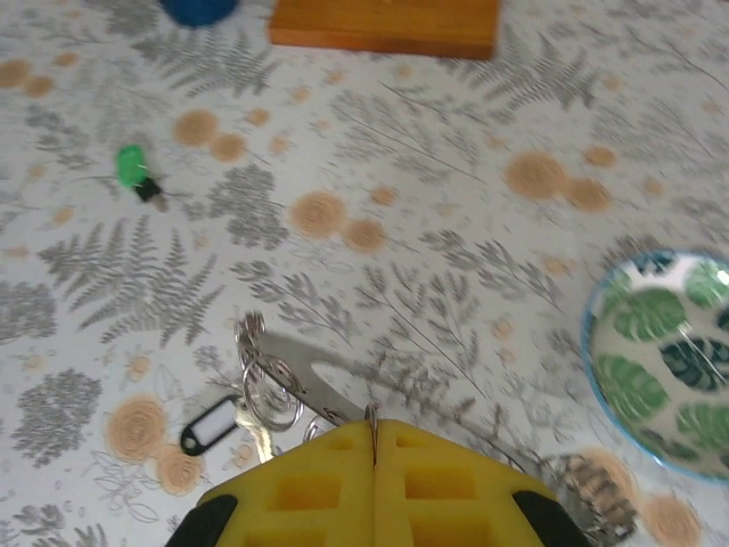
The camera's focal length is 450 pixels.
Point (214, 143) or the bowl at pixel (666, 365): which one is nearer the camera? bowl at pixel (666, 365)
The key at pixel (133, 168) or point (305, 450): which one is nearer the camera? point (305, 450)
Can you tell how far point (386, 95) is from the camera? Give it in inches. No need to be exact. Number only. 15
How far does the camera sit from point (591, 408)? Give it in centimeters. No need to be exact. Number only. 28
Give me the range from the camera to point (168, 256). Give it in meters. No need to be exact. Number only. 0.34
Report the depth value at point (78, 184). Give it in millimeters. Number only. 375
